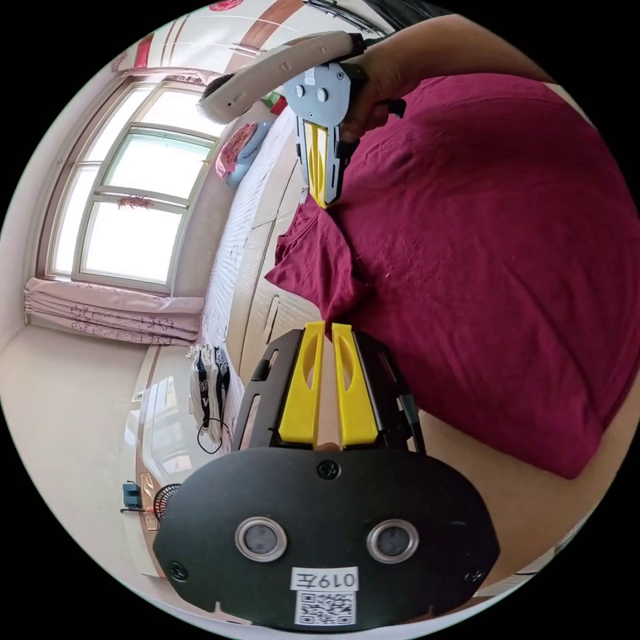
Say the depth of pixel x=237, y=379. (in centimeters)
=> 90.8
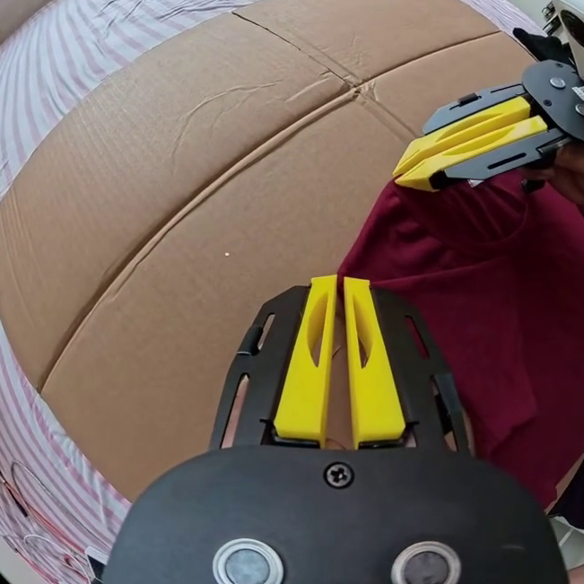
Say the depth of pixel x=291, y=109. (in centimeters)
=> 33.0
